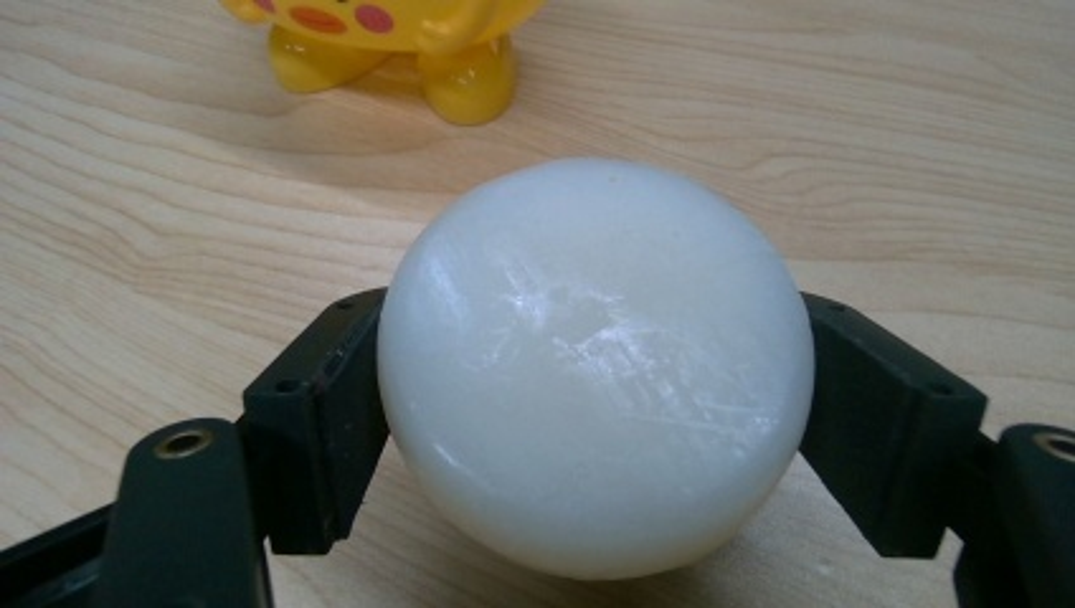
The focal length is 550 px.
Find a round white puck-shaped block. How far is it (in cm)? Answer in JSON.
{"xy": [594, 343], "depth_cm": 7.1}
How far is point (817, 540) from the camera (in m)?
0.115
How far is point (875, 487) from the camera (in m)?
0.073
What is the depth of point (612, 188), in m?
0.082
